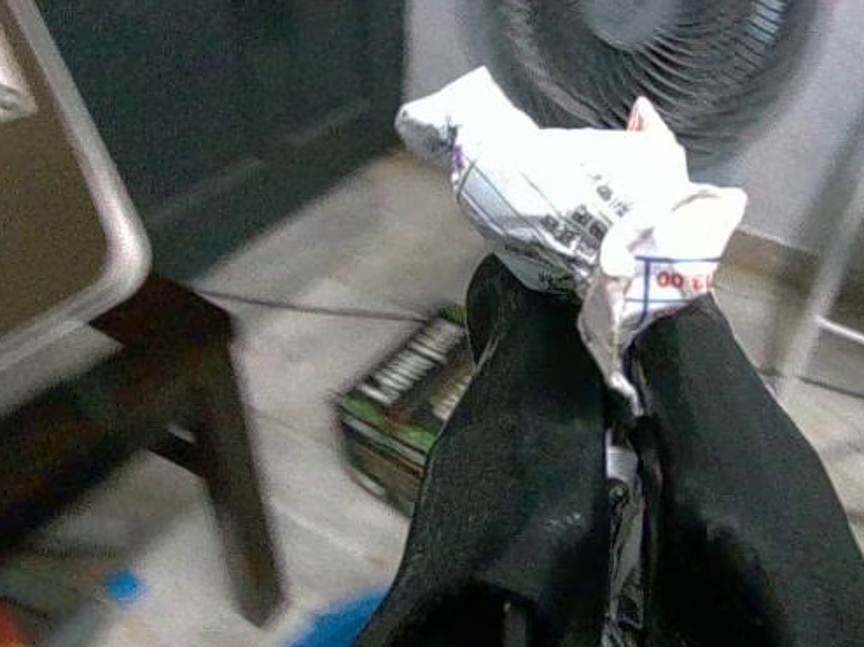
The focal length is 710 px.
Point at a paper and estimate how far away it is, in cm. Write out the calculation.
Pixel: (599, 215)
Opposite edges: (512, 268), (670, 133)
Apparent size = √((670 - 512)² + (268 - 133)²) = 208 px
Physical size ≈ 2.2 cm
Distance from the camera = focal length × physical size / apparent size = 710 × 2.2 / 208 = 7.5 cm
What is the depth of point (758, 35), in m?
0.50
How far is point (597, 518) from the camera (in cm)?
5.8
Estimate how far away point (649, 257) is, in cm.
6.6
